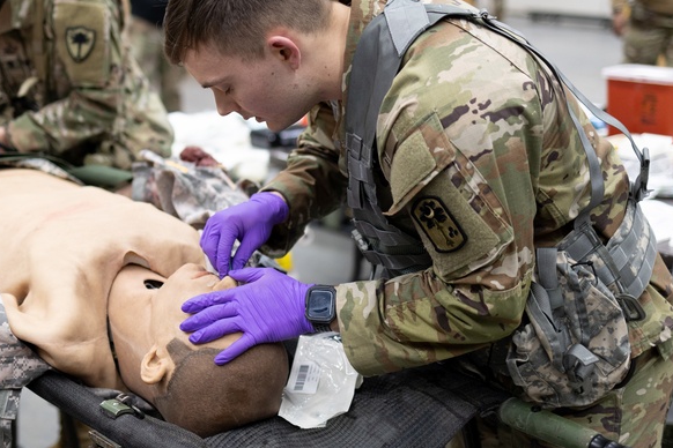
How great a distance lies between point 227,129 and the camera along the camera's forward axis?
398 centimetres

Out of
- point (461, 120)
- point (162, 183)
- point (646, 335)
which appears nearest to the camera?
point (461, 120)

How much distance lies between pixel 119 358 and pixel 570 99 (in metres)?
0.87

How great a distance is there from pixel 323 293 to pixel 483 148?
0.34 meters

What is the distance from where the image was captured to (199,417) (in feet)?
4.89

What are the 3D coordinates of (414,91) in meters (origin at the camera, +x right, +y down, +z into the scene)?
(0.10, -0.17, 1.31)

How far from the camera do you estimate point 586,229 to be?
1.51m

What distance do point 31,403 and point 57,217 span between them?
1660mm

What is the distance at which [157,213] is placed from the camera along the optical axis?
2118 mm

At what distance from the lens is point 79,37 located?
2511 millimetres

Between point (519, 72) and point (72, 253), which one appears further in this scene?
point (72, 253)

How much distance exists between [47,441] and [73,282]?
5.11 ft

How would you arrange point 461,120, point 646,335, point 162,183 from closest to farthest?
point 461,120 < point 646,335 < point 162,183

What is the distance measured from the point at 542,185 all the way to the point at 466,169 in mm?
193

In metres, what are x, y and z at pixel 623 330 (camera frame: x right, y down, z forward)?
(0.43, 0.16, 1.54)

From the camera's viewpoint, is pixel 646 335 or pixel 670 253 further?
pixel 670 253

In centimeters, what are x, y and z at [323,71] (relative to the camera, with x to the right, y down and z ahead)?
(-2, -23, 146)

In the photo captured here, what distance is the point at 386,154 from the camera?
1.36 m

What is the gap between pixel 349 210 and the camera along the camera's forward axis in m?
1.65

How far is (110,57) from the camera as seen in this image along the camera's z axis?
2.58 metres

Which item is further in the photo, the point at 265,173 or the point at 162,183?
the point at 265,173

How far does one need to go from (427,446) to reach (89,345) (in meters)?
0.61

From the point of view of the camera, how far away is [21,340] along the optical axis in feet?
5.36
